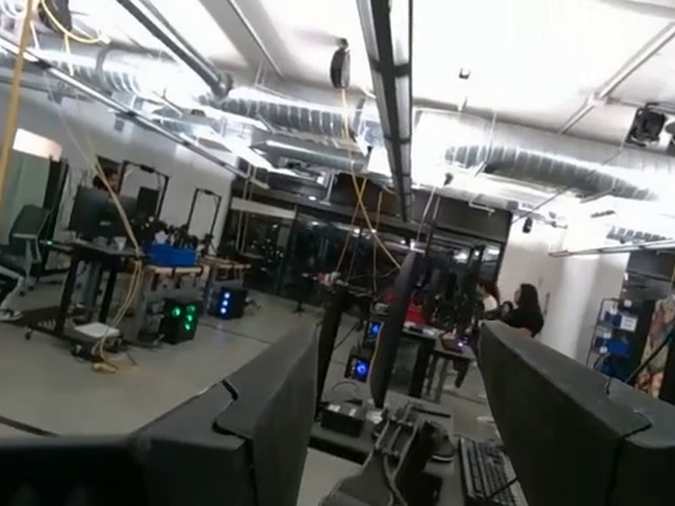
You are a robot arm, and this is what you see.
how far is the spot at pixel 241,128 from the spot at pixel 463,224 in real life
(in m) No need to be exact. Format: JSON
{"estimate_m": 3.0}
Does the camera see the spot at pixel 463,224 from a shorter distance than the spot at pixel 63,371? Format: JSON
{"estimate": false}
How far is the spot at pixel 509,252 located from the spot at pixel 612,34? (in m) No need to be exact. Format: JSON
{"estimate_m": 3.1}
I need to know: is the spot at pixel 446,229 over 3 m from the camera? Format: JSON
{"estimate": true}
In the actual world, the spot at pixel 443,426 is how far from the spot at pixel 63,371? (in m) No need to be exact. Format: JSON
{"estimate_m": 3.4}
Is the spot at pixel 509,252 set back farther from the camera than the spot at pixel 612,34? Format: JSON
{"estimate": true}
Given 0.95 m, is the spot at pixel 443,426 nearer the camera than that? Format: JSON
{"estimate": false}
